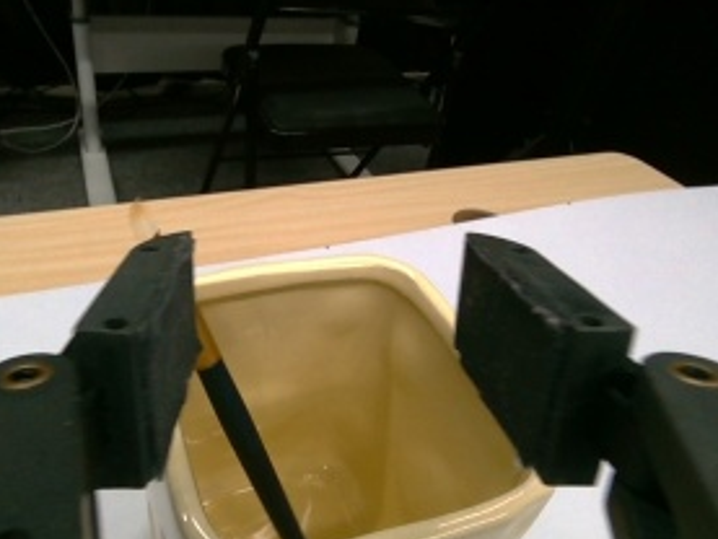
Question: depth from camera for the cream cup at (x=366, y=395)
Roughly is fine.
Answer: around 0.19 m

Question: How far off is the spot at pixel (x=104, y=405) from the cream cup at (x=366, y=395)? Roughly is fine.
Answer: around 0.12 m

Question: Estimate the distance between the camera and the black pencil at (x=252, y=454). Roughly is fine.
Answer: around 0.12 m

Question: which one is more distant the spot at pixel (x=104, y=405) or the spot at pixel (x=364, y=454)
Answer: the spot at pixel (x=364, y=454)

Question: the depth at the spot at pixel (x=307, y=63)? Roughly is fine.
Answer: around 1.22 m

